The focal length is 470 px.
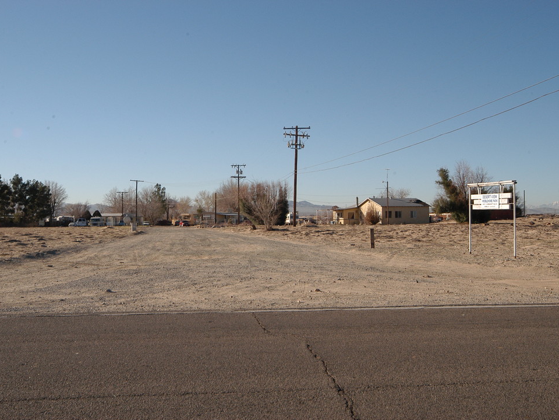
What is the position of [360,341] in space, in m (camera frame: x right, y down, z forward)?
(1.16, 1.89, 6.74)

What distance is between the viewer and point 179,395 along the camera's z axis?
188 inches

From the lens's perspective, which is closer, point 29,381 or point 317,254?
point 29,381

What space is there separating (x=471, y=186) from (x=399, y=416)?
68.2 ft

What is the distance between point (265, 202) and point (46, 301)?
4216 cm

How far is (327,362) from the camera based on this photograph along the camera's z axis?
5808mm

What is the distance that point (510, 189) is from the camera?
28547 millimetres

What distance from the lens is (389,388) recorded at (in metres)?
5.02

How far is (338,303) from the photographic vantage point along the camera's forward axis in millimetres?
9859

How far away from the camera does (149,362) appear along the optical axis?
18.9 feet

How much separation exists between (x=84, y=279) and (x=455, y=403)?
40.4 feet

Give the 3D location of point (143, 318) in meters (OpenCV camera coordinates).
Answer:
(-2.44, 1.95, 8.28)

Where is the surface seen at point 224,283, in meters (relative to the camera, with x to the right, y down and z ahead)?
(-1.59, 2.12, 13.43)

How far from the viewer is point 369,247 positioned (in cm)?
2739

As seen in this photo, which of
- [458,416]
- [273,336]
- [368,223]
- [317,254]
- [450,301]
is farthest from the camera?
[368,223]

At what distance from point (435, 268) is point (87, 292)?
12.6 meters

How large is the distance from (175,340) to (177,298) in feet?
13.6

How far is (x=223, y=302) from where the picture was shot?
10133 millimetres

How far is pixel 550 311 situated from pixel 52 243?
3087 centimetres

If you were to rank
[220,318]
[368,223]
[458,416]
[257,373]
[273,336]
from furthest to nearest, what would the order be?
[368,223] → [220,318] → [273,336] → [257,373] → [458,416]

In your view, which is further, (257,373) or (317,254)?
(317,254)

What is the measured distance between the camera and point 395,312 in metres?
8.87

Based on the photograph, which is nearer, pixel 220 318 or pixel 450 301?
pixel 220 318
